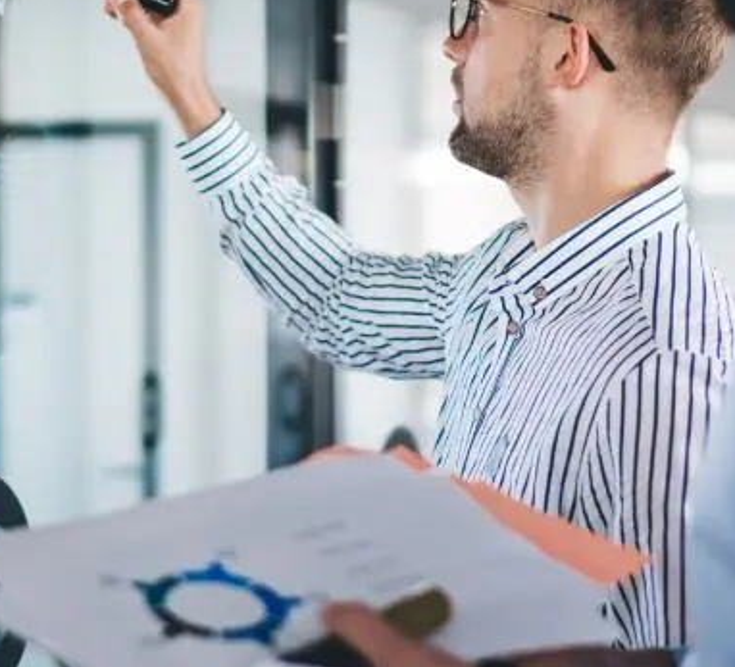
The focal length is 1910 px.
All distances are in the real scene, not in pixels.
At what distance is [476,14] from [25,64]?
5.23 feet

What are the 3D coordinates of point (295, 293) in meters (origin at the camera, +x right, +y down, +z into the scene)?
(-0.08, -0.05, 2.26)

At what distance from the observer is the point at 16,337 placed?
11.0 ft

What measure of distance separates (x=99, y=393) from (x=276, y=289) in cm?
196

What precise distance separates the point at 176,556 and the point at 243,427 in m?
2.71

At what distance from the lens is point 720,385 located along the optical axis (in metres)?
1.75

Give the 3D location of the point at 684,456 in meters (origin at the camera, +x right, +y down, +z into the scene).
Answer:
(0.28, 0.11, 1.70)

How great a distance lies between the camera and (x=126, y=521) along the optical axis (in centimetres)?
113

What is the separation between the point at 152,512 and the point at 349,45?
229 centimetres

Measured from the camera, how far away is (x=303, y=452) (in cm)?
316

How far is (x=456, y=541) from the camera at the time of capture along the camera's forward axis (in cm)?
112

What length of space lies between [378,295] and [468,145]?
0.31 m

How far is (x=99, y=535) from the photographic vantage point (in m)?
1.11

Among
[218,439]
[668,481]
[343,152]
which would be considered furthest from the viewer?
[218,439]

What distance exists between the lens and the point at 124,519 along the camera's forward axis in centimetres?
114

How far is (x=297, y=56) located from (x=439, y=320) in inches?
37.6

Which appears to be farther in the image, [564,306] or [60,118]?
[60,118]

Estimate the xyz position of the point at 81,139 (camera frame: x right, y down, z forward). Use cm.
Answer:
(-55, -37, 371)

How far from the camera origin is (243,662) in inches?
39.2

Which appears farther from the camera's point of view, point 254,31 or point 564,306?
point 254,31

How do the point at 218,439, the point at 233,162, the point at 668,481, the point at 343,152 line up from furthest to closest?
the point at 218,439, the point at 343,152, the point at 233,162, the point at 668,481

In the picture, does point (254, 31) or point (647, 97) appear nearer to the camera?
point (647, 97)

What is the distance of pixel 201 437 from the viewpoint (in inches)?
163
